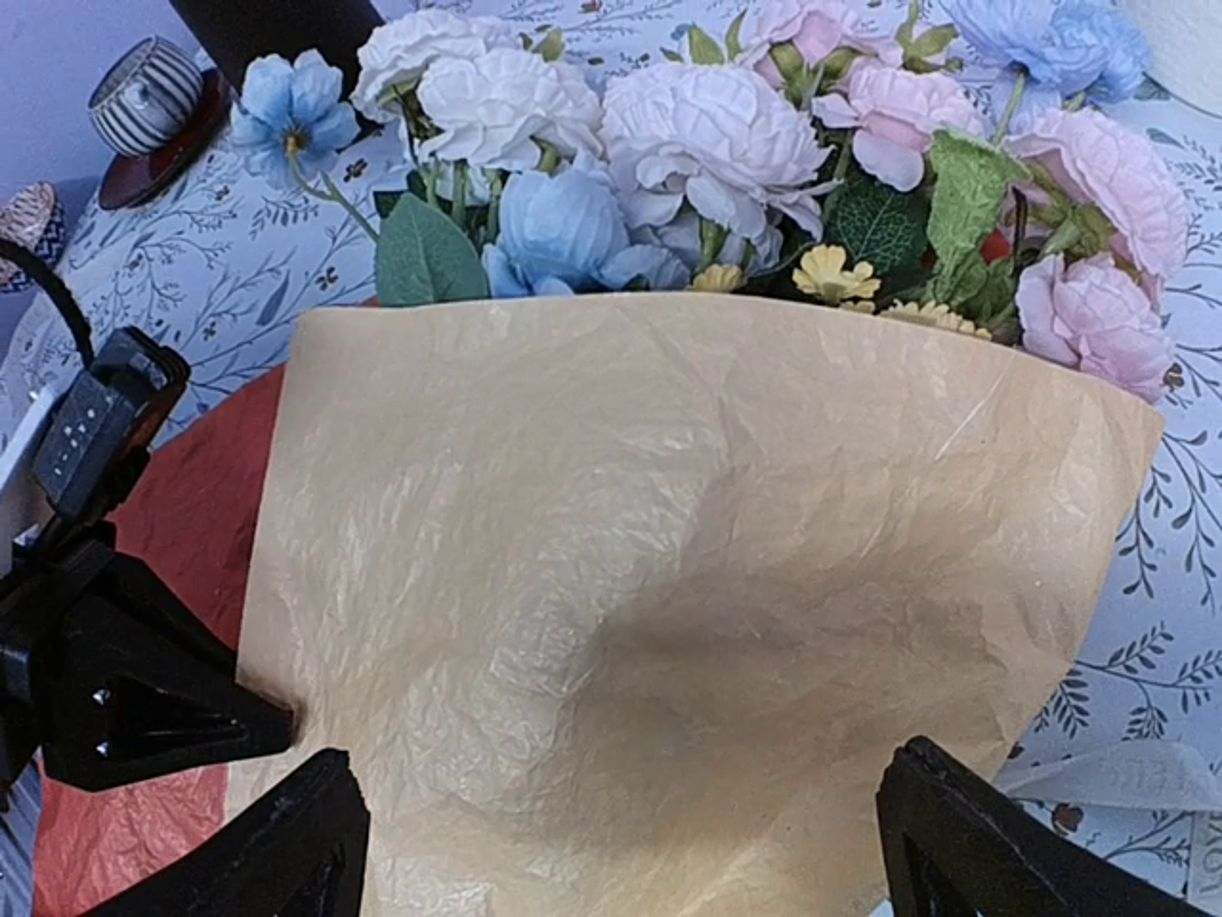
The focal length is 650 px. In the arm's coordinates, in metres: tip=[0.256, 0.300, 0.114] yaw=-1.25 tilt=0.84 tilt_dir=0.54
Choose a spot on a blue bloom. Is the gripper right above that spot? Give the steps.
Blue bloom: at (291, 109)
Spot straight below the gripper: (680, 754)
Error right in the picture ≈ -0.147 m
Error up in the picture ≈ 0.244 m
Picture right, in the arm's axes = (cos(yaw), sin(yaw)) = (cos(-1.25), sin(-1.25)) = (0.315, -0.949)
Picture up, in the arm's axes = (-sin(yaw), cos(yaw)) = (0.949, 0.315)
Move = error right × picture right + error up × picture up = -0.147 × (0.315, -0.949) + 0.244 × (0.949, 0.315) = (0.185, 0.216) m
New position = tip + move = (0.256, 0.300) + (0.185, 0.216) = (0.441, 0.516) m
Distance to move = √(0.185² + 0.216²) = 0.284 m
Lined up (within 0.02 m)? 0.284 ≥ 0.02, so no
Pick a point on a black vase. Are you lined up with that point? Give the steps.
Black vase: at (235, 29)
Spot straight below the gripper: (680, 754)
Error right in the picture ≈ -0.196 m
Error up in the picture ≈ 0.316 m
Picture right, in the arm's axes = (cos(yaw), sin(yaw)) = (cos(-1.25), sin(-1.25)) = (0.315, -0.949)
Picture up, in the arm's axes = (-sin(yaw), cos(yaw)) = (0.949, 0.315)
Move = error right × picture right + error up × picture up = -0.196 × (0.315, -0.949) + 0.316 × (0.949, 0.315) = (0.238, 0.286) m
New position = tip + move = (0.256, 0.300) + (0.238, 0.286) = (0.494, 0.586) m
Distance to move = √(0.238² + 0.286²) = 0.372 m
Lined up (within 0.02 m)? 0.372 ≥ 0.02, so no
